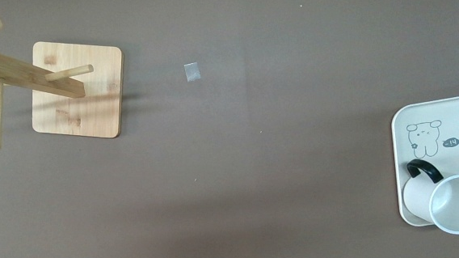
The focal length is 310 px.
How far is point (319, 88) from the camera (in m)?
0.546
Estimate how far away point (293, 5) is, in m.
0.531
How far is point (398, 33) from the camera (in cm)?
53.0
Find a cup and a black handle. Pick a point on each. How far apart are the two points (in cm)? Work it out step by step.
Cup: at (431, 195), depth ≈ 48.3 cm
Black handle: at (418, 164), depth ≈ 50.6 cm
Gap in the image plane ≈ 4.8 cm
Depth gap = 50.6 − 48.3 = 2.3 cm
Total distance = √(gap in the image plane² + depth gap²) = √(4.8² + 2.3²) = 5.3 cm
